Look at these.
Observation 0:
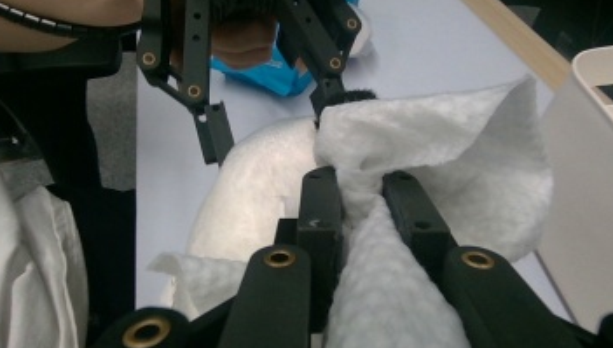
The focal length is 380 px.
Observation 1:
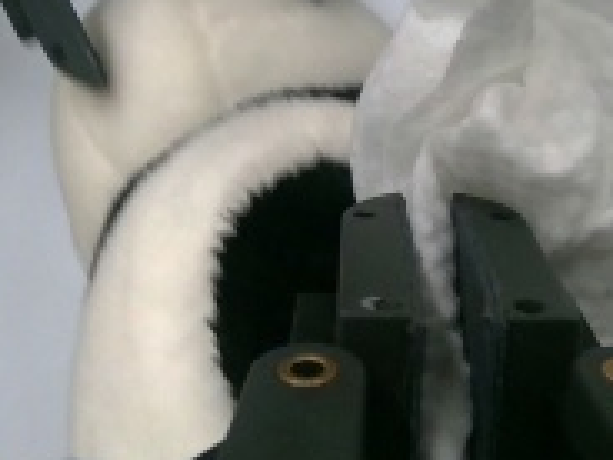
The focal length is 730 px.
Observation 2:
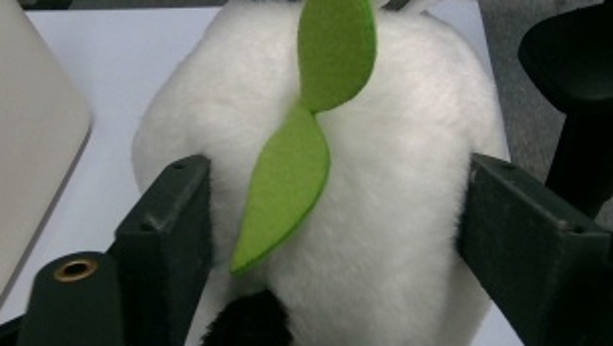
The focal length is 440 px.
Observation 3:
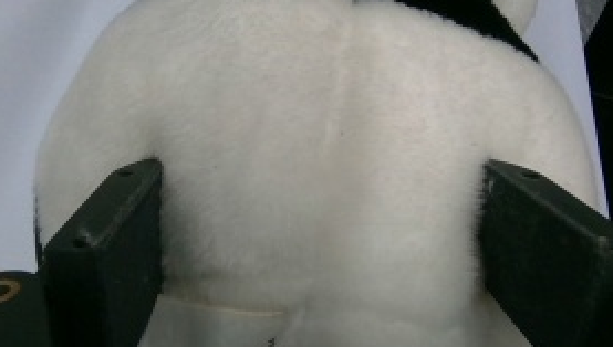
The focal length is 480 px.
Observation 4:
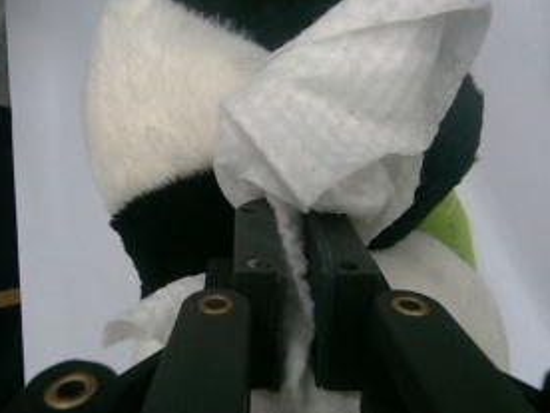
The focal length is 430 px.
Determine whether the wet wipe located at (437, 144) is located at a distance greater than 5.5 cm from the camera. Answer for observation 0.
yep
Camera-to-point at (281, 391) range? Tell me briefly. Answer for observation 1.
Maybe 6.7 cm.
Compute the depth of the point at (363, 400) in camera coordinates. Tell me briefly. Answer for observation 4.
Roughly 8.0 cm from the viewpoint.
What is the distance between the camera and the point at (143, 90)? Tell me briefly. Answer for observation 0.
Around 47.7 cm.
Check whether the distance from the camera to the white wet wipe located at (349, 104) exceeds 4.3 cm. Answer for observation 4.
yep
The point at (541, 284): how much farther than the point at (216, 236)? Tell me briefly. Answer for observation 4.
My estimate is 10.7 cm.
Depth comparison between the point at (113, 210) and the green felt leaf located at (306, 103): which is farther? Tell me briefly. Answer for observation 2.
That's the point at (113, 210).
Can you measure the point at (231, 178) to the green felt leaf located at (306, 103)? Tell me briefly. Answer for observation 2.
It's about 2.5 cm.
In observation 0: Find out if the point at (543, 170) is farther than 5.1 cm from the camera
yep
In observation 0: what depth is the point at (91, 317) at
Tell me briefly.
39.7 cm, roughly.
